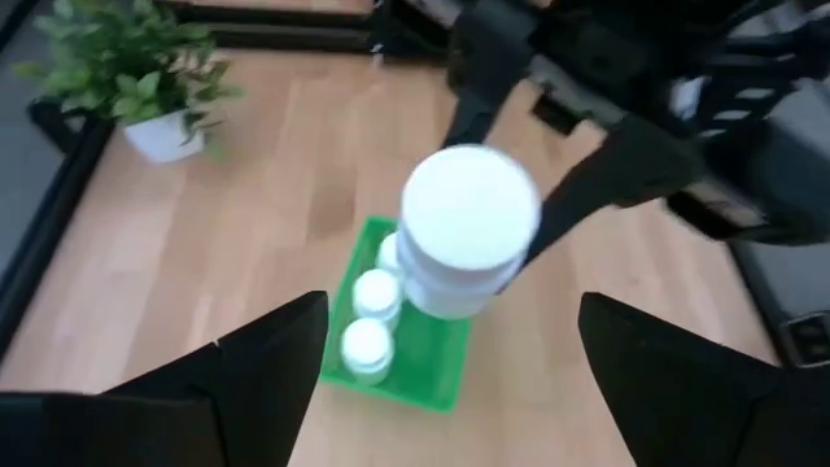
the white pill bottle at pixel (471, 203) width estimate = 3.6 centimetres
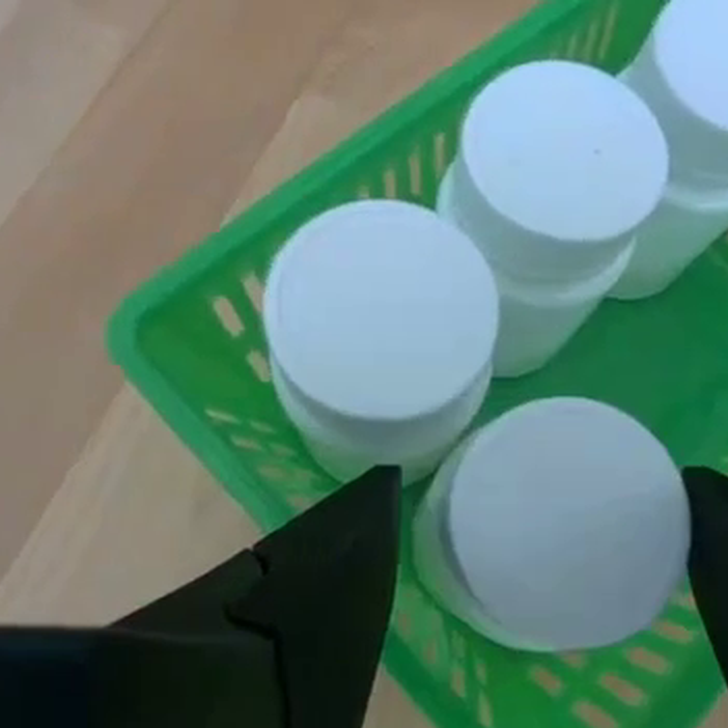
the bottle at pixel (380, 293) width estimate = 3.2 centimetres
